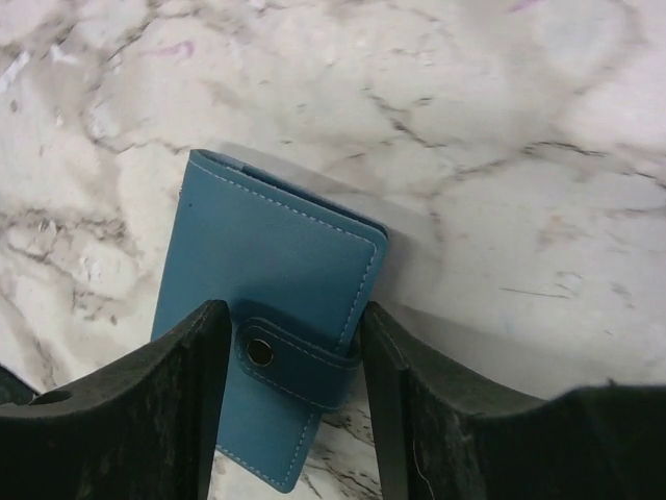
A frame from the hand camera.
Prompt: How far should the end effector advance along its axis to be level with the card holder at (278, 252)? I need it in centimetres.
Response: About 1.1 centimetres.

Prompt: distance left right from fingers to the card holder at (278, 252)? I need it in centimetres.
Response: Left by 0.5 centimetres.

